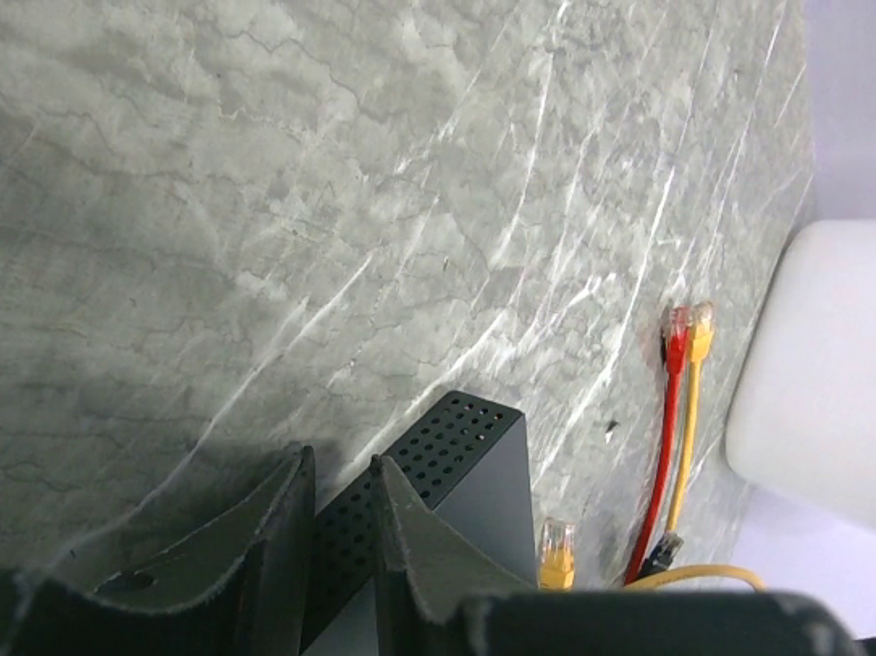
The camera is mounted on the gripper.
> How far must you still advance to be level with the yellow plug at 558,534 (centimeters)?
5
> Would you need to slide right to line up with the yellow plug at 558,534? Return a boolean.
true
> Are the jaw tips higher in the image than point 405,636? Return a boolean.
true
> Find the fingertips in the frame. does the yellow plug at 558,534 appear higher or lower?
lower
